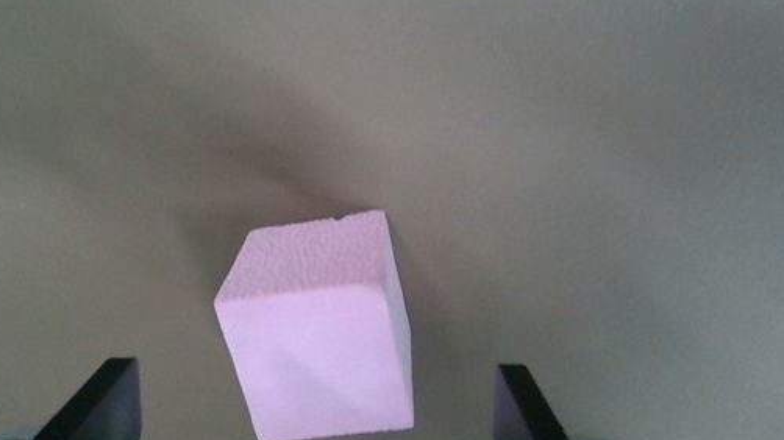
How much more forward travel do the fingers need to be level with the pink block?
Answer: 31 mm
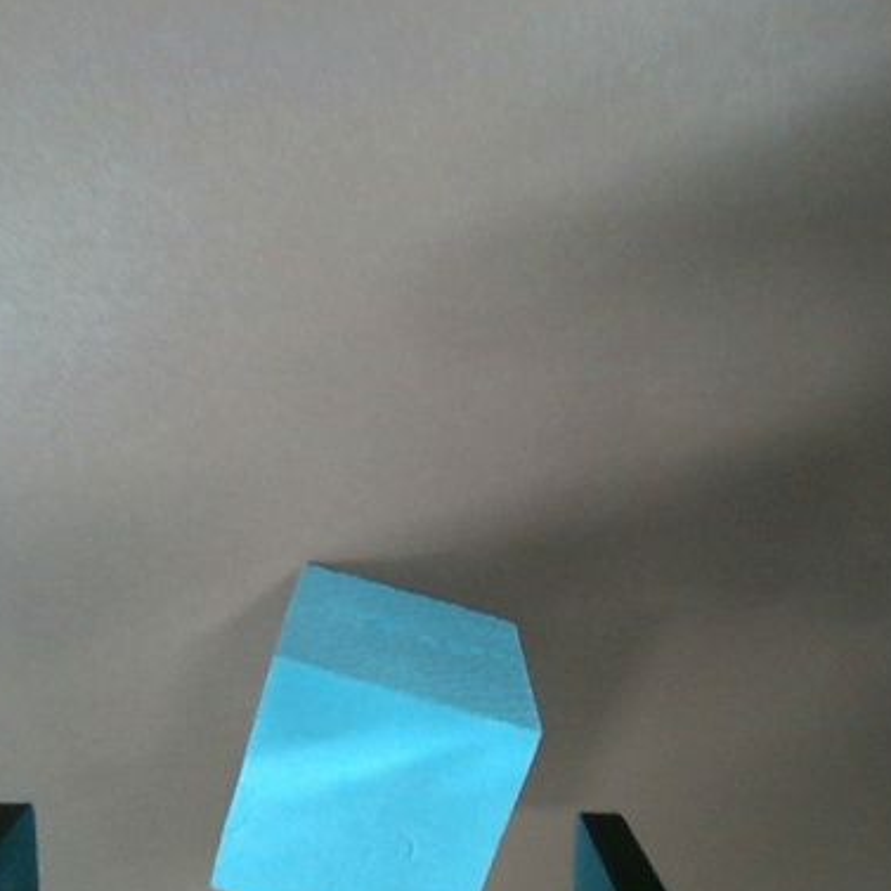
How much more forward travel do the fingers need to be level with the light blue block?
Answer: 30 mm
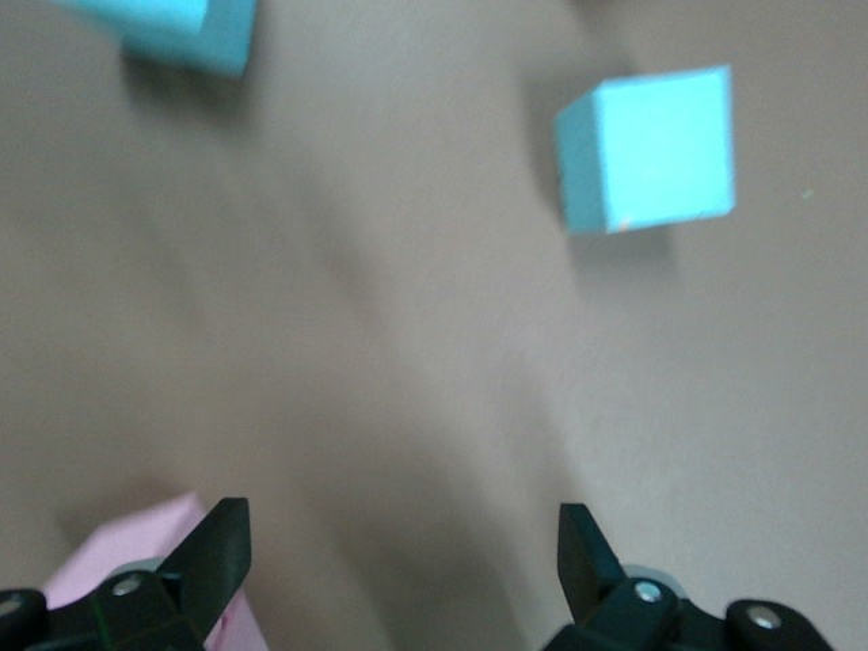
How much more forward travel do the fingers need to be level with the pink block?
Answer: 103 mm
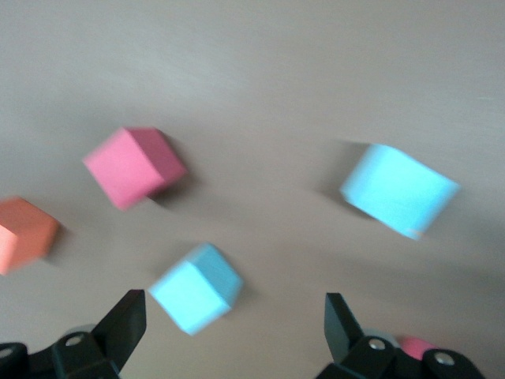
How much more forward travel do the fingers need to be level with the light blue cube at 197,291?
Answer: 143 mm
